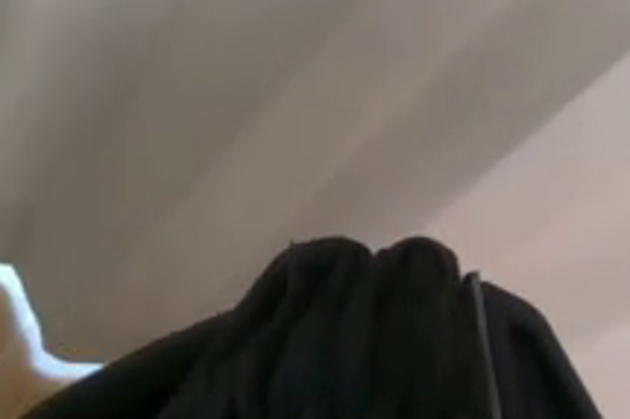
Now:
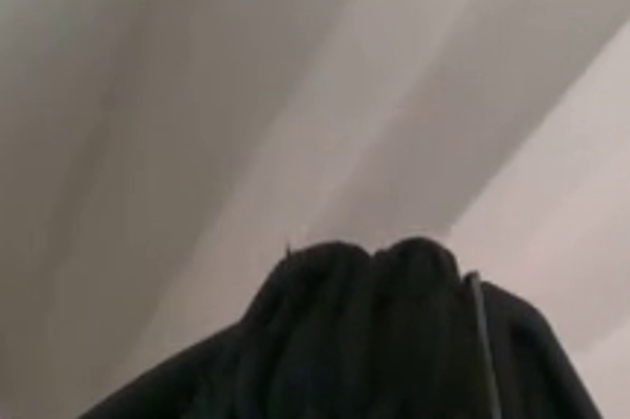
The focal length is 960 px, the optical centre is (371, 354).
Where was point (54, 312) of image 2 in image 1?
[103, 173]
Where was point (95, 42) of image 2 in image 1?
out of view
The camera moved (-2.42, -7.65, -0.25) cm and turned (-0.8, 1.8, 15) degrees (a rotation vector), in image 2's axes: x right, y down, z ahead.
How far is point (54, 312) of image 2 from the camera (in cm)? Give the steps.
Match in image 1: (103, 173)
Lens distortion: small
Without the rotation = (103, 173) rotated by (0.8, -1.8, -15) degrees = (30, 238)
Parallax in y = 238 − 312 = -74 px
Pixels from centre = 238 − 354 = -116 px
Depth = (focal length × move down − pixels from centre × move ahead) / parallax = (960 × (-7.65) − (-116) × (-0.25)) / (-74) = (-7344 − 29) / (-74) = -7373 / (-74) = 99.6 cm
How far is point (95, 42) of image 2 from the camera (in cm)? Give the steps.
Match in image 1: out of view, so can't triangulate
Estimated depth ≈ 67.5 cm
